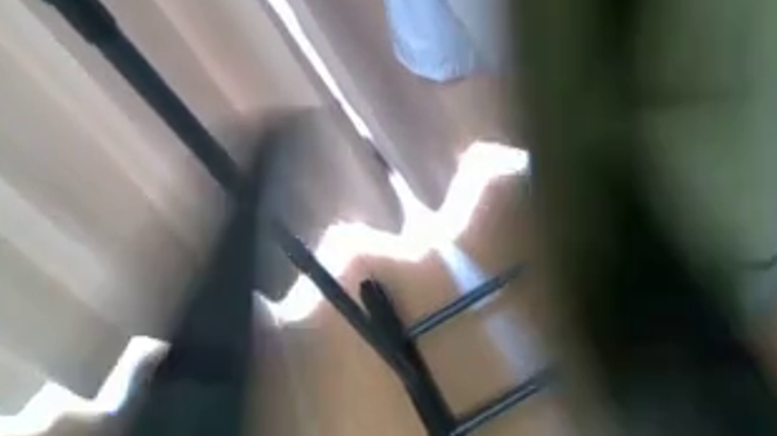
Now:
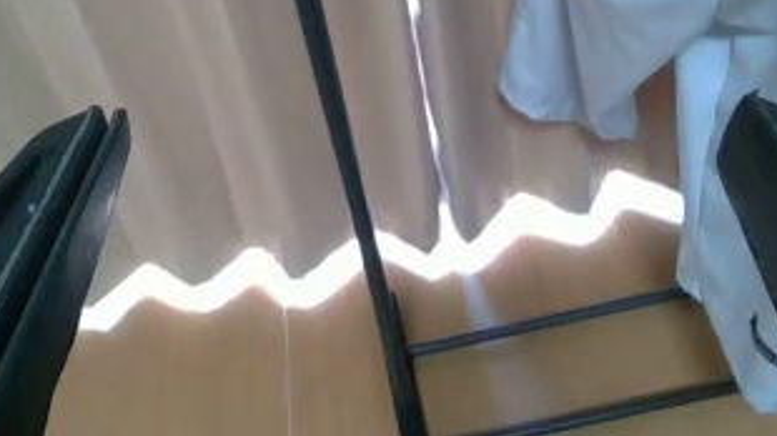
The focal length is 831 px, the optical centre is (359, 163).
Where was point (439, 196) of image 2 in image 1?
[390, 177]
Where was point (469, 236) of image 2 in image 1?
[436, 204]
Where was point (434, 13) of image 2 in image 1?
[308, 9]
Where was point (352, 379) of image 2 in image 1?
[361, 381]
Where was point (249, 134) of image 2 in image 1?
[174, 183]
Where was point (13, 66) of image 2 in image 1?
out of view
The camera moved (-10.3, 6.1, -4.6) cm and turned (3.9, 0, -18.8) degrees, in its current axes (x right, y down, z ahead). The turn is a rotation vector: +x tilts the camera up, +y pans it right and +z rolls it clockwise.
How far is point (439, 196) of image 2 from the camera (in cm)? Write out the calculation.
Match in image 1: (390, 177)
Lens distortion: small
With the camera's turn undone = (390, 177) rotated by (-3.9, 0, 18.8) degrees = (375, 242)
Disparity in x = 375 - 439 = -64 px
Pixels from centre = 375 - 359 = 16 px
Depth = (focal length * move right - pixels from centre * move ahead) / disparity = (831 * (-10.3) - 16 * (-4.6)) / (-64) = (-8559.3 - (-73.6)) / (-64) = -8485.7 / (-64) = 132.6 cm
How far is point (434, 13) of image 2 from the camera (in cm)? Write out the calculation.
Match in image 1: (308, 9)
Lens distortion: small
With the camera's turn undone = (308, 9) rotated by (-3.9, 0, 18.8) degrees = (351, 58)
Disparity in x = 351 - 434 = -83 px
Pixels from centre = 351 - 359 = -8 px
Depth = (focal length * move right - pixels from centre * move ahead) / disparity = (831 * (-10.3) - (-8) * (-4.6)) / (-83) = (-8559.3 - 36.8) / (-83) = -8596.1 / (-83) = 103.6 cm
